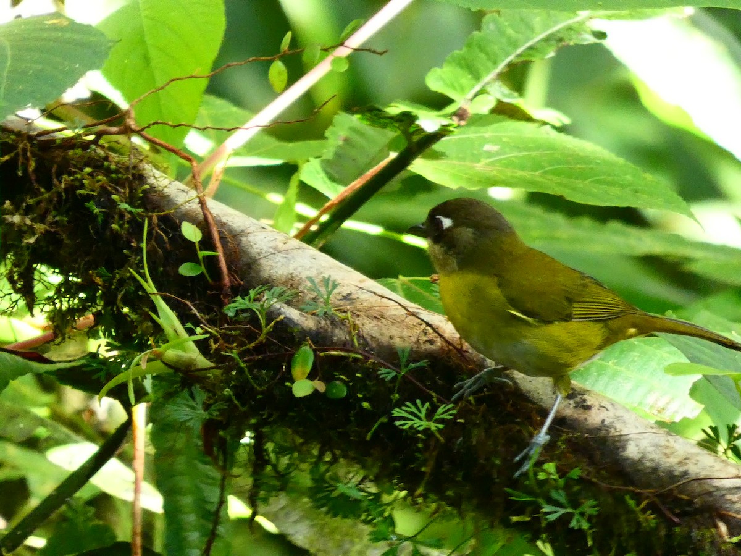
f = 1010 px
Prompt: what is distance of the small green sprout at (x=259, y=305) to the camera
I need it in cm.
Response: It's 30.4 cm away.

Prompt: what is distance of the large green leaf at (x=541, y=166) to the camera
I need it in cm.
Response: It's 38.5 cm away.

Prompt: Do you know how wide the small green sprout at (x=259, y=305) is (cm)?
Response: It's about 1.4 cm across.

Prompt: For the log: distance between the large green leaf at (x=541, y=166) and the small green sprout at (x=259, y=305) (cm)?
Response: I get 13.7 cm.

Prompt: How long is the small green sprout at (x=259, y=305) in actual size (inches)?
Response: It's 0.9 in long.

